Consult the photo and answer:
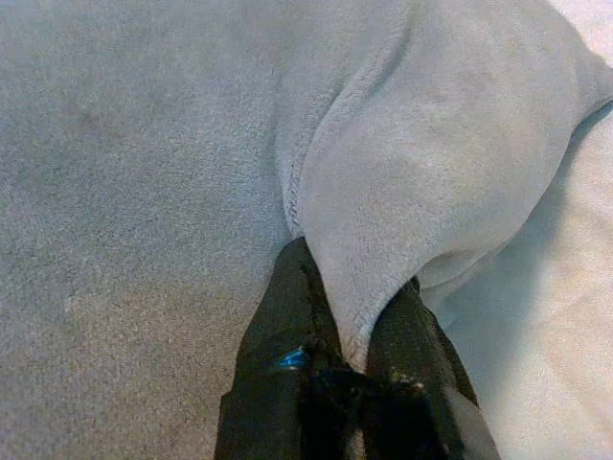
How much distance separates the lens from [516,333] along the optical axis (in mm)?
185

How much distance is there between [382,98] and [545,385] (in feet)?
0.488

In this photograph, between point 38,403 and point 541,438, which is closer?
point 38,403

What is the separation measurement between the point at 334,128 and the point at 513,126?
0.051 metres

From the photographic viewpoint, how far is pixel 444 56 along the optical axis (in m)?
0.105

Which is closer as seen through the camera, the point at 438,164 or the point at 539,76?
the point at 438,164

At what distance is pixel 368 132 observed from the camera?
90 mm

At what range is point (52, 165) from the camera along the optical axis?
87 millimetres

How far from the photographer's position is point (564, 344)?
0.175 metres

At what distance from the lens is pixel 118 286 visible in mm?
83

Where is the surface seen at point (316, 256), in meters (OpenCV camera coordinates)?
(0.002, 0.005, 0.076)

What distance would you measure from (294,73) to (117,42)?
47mm

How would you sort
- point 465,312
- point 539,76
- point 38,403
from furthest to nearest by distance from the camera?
point 465,312 > point 539,76 > point 38,403

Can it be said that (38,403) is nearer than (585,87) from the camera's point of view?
Yes

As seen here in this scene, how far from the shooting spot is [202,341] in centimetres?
8.2

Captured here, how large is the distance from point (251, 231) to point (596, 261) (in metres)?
0.185

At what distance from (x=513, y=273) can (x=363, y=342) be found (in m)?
0.169

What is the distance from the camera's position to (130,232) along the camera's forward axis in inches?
3.47

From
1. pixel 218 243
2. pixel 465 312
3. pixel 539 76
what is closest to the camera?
pixel 218 243

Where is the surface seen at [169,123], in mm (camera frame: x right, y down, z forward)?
(-34, -27, 98)

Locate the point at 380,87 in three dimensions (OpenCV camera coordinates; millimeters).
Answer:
(20, -36, 100)

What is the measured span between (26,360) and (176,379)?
27mm

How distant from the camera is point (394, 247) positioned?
0.067 m
